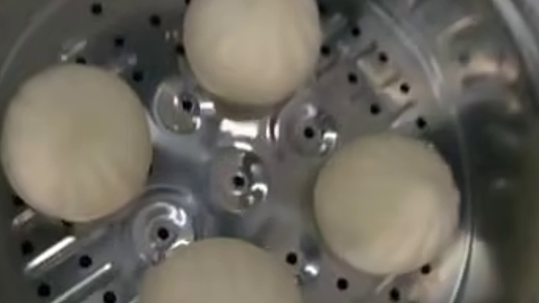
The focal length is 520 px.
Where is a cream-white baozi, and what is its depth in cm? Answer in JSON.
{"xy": [76, 142], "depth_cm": 23.0}
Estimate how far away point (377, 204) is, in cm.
25.0
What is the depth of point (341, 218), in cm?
26.3
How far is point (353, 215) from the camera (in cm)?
25.8
